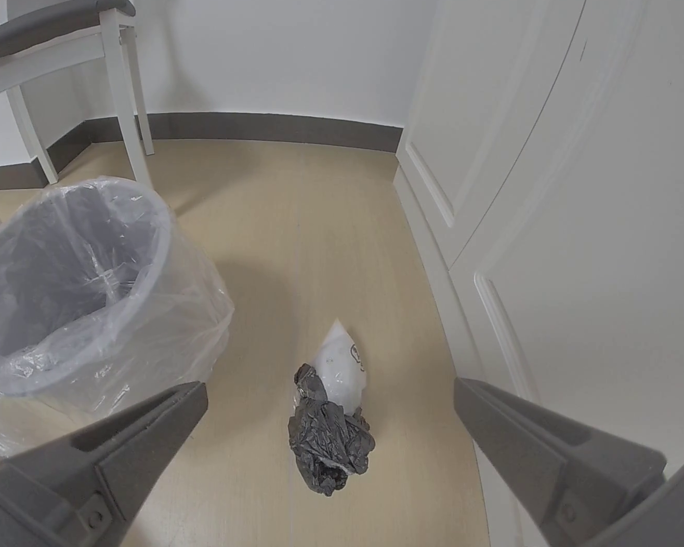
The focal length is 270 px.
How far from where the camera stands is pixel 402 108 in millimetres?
753

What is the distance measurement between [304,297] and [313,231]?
0.549 feet

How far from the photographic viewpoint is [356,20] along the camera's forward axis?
540mm

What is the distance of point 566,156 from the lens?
0.203 m

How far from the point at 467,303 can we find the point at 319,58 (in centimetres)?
73.0

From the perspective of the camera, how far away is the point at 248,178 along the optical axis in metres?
0.648

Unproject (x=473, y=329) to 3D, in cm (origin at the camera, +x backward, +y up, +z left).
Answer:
(-35.6, -8.0, -18.4)

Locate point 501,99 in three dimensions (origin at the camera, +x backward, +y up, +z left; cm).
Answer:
(-28.0, 22.2, -21.3)

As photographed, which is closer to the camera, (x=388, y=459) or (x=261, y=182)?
(x=388, y=459)

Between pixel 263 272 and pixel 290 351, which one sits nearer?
pixel 290 351

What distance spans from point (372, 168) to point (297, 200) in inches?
11.68

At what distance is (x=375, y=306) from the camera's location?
0.473 meters

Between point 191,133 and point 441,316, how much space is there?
0.892 metres

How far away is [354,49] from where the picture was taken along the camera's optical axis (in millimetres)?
602

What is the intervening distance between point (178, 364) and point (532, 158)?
0.398 metres

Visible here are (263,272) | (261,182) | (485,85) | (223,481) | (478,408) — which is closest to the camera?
(478,408)

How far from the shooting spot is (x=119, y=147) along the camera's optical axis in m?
0.668

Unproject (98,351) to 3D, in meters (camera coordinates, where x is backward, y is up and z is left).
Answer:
(-0.122, -0.050, 0.145)

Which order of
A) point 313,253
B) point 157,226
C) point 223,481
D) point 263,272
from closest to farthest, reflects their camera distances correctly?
point 157,226
point 223,481
point 263,272
point 313,253

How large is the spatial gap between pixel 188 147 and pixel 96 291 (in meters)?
0.691

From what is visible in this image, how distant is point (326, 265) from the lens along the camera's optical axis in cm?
51.3

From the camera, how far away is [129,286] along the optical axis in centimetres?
23.3

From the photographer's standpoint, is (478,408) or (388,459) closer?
(478,408)
